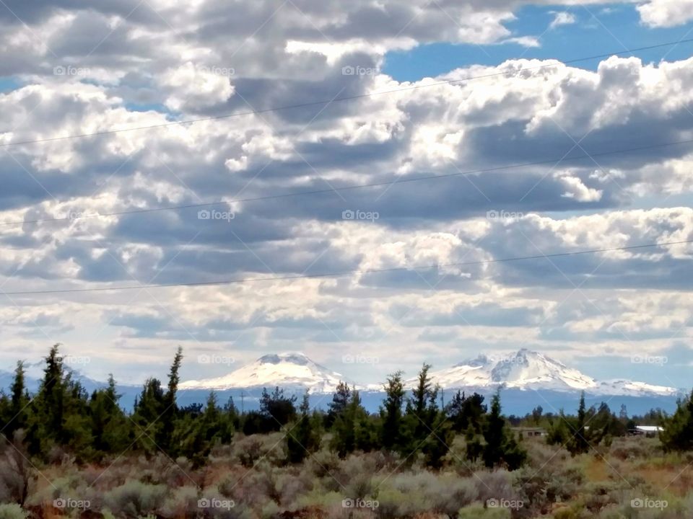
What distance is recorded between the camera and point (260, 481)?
31.9 m

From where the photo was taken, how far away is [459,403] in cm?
7112

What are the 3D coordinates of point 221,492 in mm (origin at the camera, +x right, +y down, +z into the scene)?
(-3687, 6914, 30969)

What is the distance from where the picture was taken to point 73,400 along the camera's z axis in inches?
1925

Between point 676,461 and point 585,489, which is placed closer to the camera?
point 585,489

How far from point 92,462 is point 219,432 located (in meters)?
6.46

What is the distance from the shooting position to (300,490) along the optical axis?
31.4 meters

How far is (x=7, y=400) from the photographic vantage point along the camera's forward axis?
1944 inches

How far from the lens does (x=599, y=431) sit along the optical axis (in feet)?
170

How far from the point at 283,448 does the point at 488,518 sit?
20612 millimetres

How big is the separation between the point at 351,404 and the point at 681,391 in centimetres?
1726

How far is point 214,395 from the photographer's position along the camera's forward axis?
150ft

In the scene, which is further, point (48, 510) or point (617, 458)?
point (617, 458)

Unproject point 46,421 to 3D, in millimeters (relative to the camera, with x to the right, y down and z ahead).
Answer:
(-13449, 7267, 46906)

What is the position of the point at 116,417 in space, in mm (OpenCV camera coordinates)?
(-10701, 7341, 48688)

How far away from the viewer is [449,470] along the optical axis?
133ft

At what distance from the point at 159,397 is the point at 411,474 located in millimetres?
14410

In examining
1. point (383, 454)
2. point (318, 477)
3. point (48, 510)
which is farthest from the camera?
point (383, 454)

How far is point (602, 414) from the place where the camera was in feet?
176

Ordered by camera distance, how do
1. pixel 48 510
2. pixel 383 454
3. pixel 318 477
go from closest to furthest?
1. pixel 48 510
2. pixel 318 477
3. pixel 383 454

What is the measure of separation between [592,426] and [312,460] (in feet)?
57.3

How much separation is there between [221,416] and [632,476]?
2294 centimetres

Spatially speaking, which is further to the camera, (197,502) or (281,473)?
(281,473)
